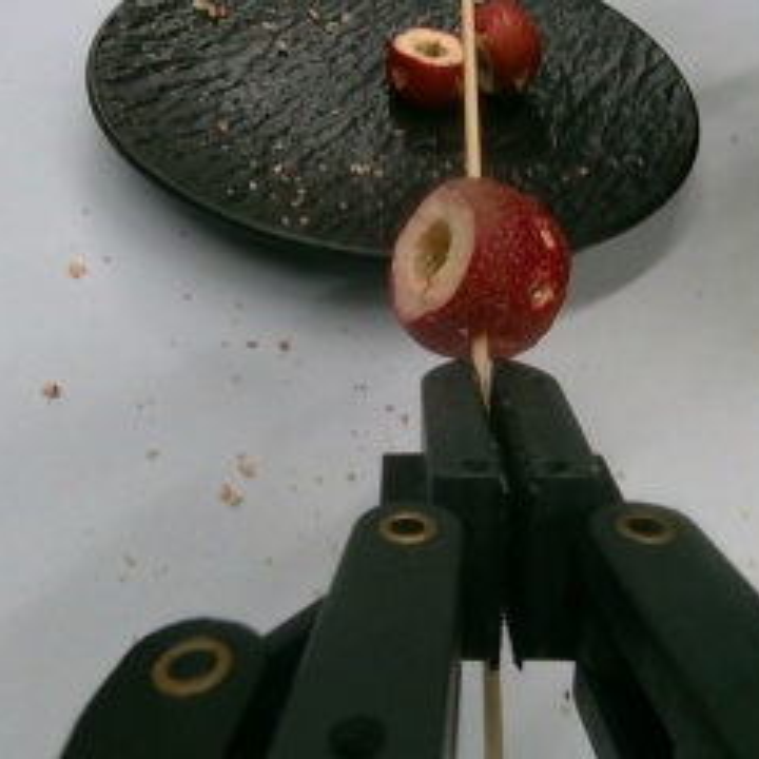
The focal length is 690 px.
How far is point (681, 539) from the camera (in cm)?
6.8
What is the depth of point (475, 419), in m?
0.09
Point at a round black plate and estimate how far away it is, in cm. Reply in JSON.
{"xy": [251, 112], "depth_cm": 22.9}
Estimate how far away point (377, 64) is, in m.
0.26
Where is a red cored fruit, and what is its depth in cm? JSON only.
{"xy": [482, 248], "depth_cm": 8.8}
